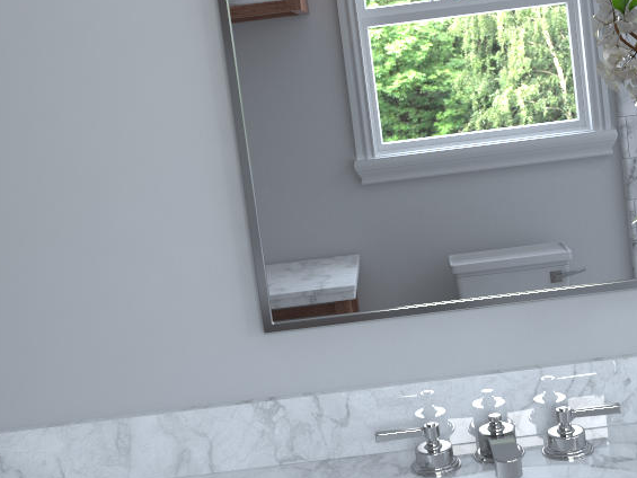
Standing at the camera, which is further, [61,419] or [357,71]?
[61,419]

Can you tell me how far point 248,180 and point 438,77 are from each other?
337mm

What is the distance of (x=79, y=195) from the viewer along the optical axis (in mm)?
1624

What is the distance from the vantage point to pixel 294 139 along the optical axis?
5.11 ft

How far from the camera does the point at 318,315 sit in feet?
5.27

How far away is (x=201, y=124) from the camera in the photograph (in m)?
1.59

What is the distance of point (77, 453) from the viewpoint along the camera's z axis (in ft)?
5.51

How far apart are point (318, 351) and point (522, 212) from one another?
40 cm

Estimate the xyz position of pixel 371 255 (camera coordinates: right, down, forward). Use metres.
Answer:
(0.08, 0.03, 1.58)

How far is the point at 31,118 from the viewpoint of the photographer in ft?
5.27

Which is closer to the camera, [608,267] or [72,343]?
[608,267]

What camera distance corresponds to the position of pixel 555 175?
154 centimetres

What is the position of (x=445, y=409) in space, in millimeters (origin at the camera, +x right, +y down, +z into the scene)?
(206, 275, 1626)

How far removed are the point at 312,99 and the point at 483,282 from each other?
1.29 ft

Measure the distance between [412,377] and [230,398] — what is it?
0.30m

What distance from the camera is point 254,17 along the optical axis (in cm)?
153

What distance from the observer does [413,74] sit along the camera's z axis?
5.01ft

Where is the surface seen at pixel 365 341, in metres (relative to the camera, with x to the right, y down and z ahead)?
(0.08, 0.16, 1.64)

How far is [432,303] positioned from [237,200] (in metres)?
0.35

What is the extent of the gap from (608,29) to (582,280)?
394mm

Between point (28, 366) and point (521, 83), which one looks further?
point (28, 366)
